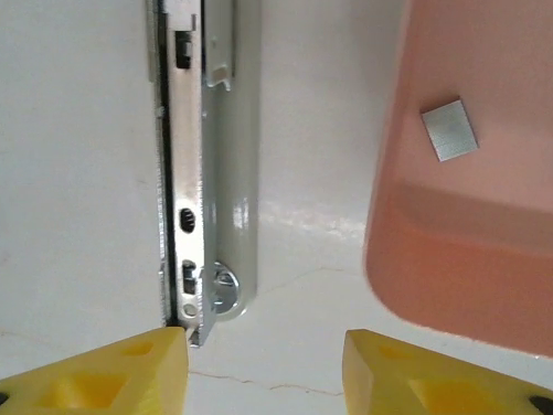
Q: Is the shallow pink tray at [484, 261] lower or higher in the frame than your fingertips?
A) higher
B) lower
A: A
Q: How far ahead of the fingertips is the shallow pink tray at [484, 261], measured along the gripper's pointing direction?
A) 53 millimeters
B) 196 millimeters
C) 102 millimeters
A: A
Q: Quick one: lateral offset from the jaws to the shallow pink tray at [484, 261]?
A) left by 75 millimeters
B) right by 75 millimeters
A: B
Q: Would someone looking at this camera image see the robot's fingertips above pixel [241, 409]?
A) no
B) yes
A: B
